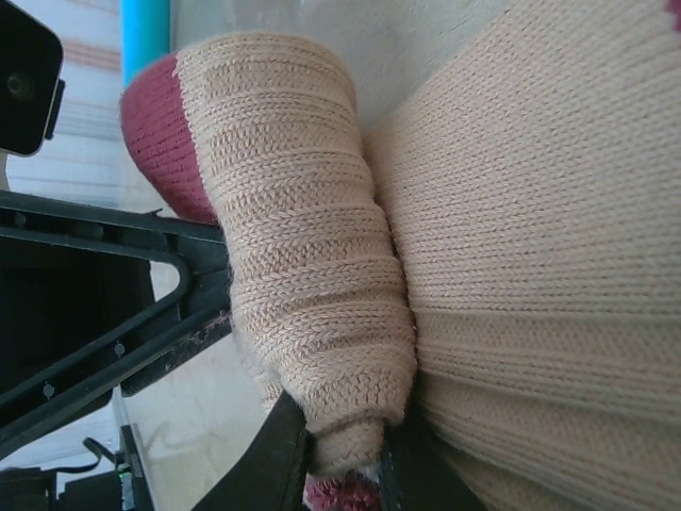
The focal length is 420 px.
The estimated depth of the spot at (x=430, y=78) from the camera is 4 in.
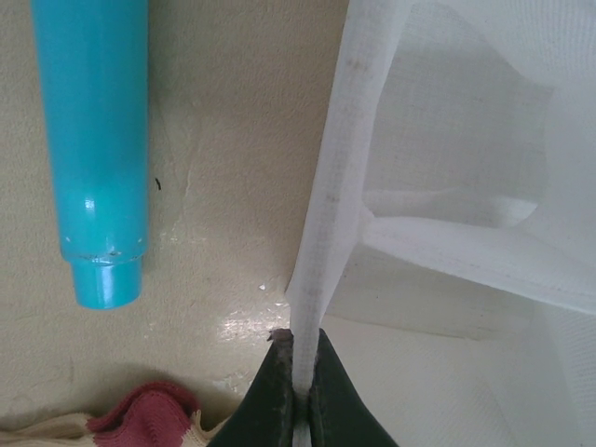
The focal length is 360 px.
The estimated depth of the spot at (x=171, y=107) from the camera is 6 in.
